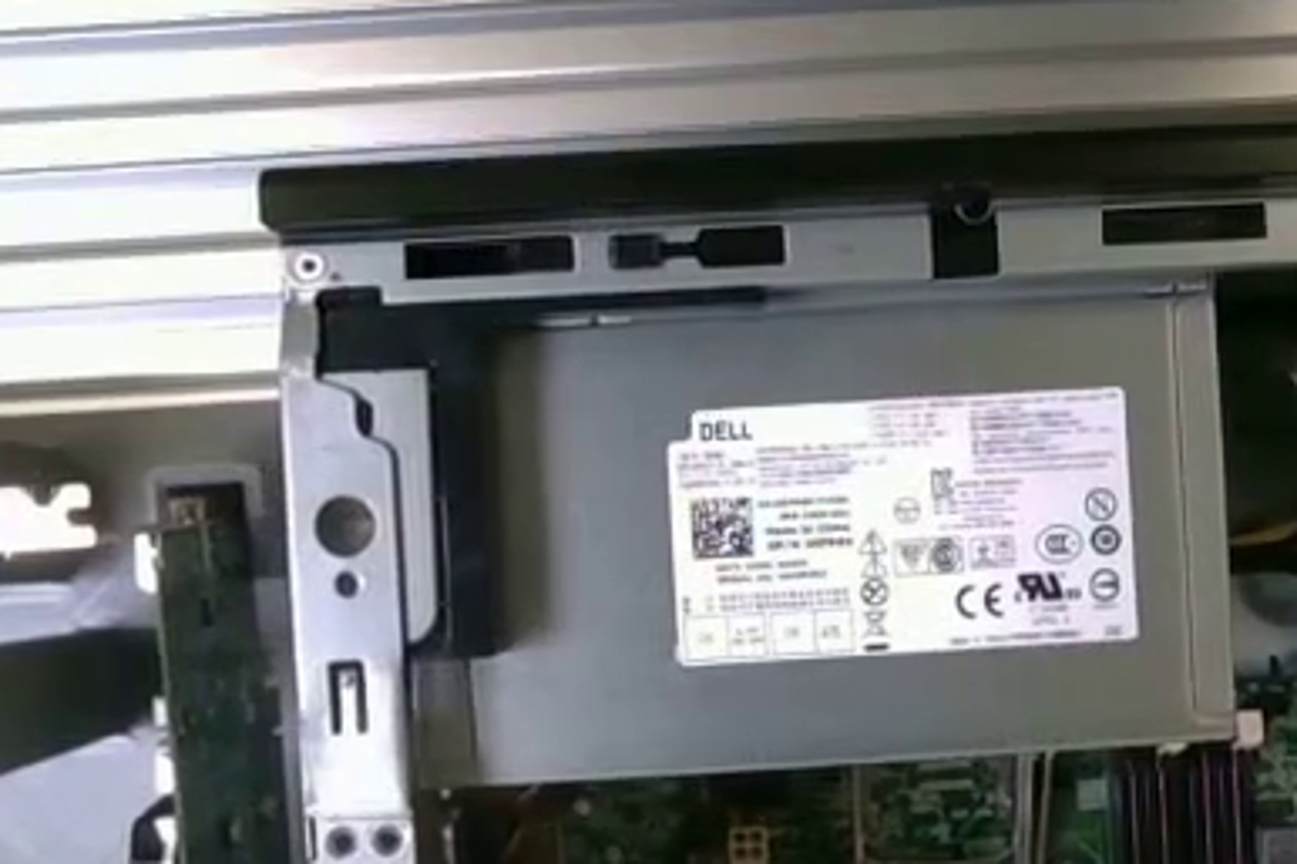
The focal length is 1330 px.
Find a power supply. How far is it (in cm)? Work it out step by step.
Location: (908, 526)
Endpoints: (503, 553), (1221, 511)
Span in the image = √((1221 − 503)² + (553 − 511)²) = 719 px
Real span ≈ 12.1 cm
Distance from the camera = focal length × real span / span in the image = 1330 × 12.1 / 719 = 22.4 cm
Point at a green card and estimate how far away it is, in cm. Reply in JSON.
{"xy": [220, 855], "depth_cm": 31.6}
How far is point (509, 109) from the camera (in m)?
0.375
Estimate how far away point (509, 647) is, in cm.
22.2
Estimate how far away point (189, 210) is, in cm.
37.6
